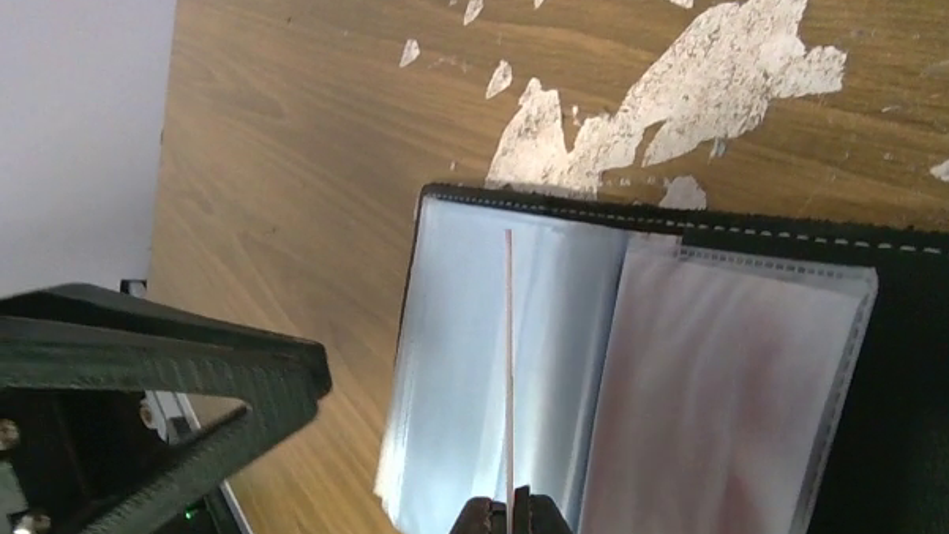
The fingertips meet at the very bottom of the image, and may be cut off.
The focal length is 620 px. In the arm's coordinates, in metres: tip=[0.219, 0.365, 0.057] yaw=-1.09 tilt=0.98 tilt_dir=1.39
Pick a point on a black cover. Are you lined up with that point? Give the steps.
Black cover: at (910, 523)
Where the gripper would land if it went straight down: (650, 499)
Offset right in the picture ≈ 0.043 m
Offset up in the picture ≈ 0.003 m
Picture right, in the arm's axes = (cos(yaw), sin(yaw)) = (cos(-1.09), sin(-1.09)) = (0.462, -0.887)
Picture up, in the arm's axes = (-sin(yaw), cos(yaw)) = (0.887, 0.462)
Move = offset right × picture right + offset up × picture up = 0.043 × (0.462, -0.887) + 0.003 × (0.887, 0.462) = (0.023, -0.037) m
Target = tip + move = (0.219, 0.365) + (0.023, -0.037) = (0.242, 0.328) m
Distance to move = √(0.023² + (-0.037)²) = 0.044 m
Lined up (within 0.02 m)? 0.044 ≥ 0.02, so no
